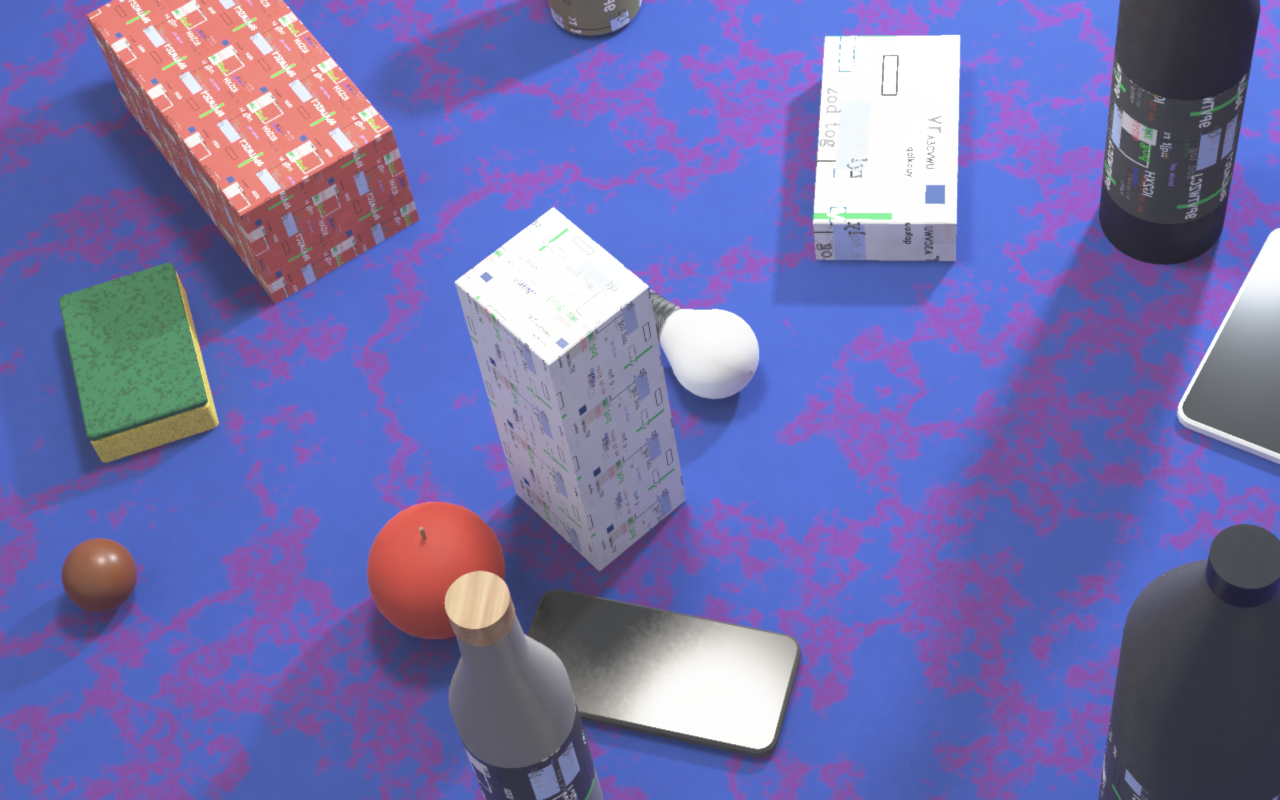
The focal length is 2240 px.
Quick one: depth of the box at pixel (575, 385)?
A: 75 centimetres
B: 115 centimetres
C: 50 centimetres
B
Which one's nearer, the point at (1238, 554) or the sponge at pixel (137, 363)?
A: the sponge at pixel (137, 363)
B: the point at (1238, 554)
B
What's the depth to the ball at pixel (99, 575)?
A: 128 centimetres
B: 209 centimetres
A
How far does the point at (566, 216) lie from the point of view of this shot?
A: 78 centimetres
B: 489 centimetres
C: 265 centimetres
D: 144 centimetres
D
